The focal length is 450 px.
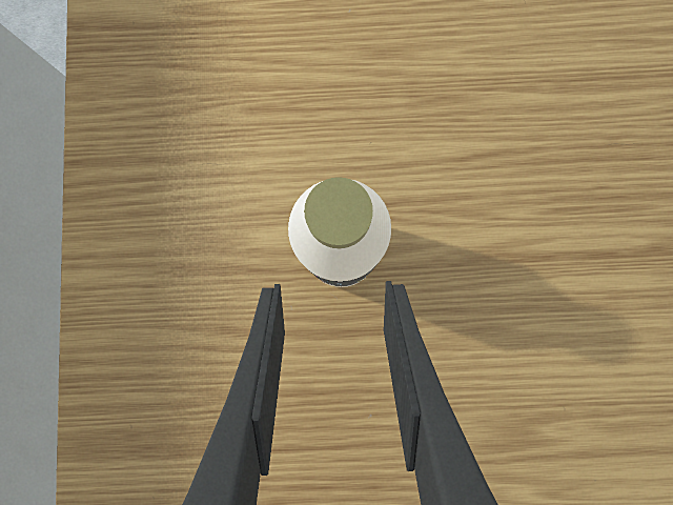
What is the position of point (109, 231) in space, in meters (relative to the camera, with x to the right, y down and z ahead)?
(-0.177, -0.016, 0.354)

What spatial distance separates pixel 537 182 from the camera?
35.2cm

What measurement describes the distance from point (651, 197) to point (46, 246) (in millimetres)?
863

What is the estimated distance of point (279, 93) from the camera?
364 millimetres

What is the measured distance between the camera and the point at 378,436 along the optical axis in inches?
13.14

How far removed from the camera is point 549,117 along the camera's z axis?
0.358 metres

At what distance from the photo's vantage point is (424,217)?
0.351 m

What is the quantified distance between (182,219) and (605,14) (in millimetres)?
376

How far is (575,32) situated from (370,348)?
0.301 meters

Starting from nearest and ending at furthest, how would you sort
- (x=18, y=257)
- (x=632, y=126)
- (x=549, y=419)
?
(x=549, y=419), (x=632, y=126), (x=18, y=257)

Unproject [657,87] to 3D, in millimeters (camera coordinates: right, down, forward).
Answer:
(254, -130, 359)

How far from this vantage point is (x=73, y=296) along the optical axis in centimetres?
34.9

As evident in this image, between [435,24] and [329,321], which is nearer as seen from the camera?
[329,321]

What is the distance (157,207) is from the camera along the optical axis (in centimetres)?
35.6

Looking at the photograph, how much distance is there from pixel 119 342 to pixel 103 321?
0.020 meters

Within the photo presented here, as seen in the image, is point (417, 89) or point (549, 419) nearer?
point (549, 419)

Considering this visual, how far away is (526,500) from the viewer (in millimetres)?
327

